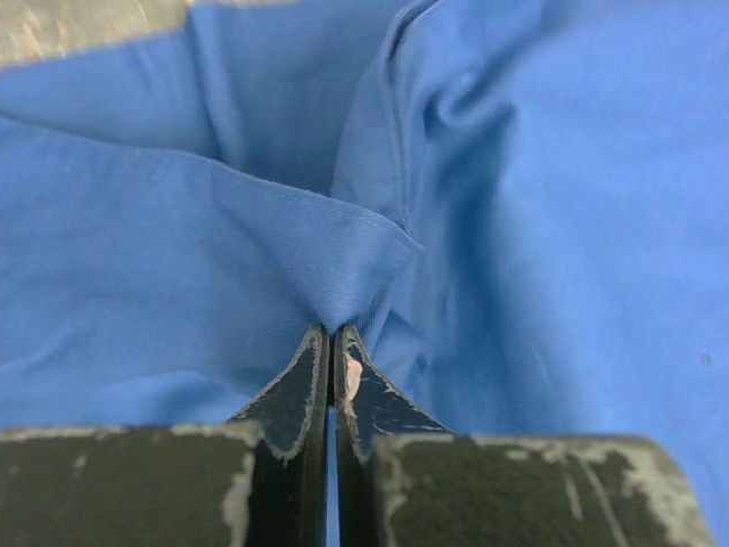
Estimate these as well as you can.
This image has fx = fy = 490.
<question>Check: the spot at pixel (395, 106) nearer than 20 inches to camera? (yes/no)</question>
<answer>yes</answer>
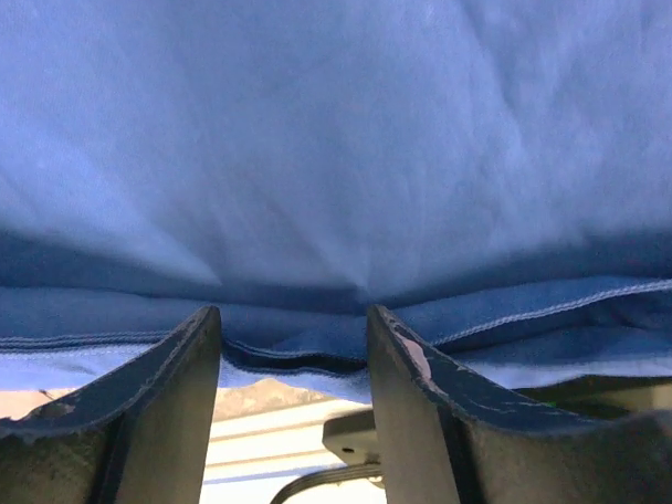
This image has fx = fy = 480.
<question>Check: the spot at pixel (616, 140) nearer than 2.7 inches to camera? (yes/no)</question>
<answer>no</answer>
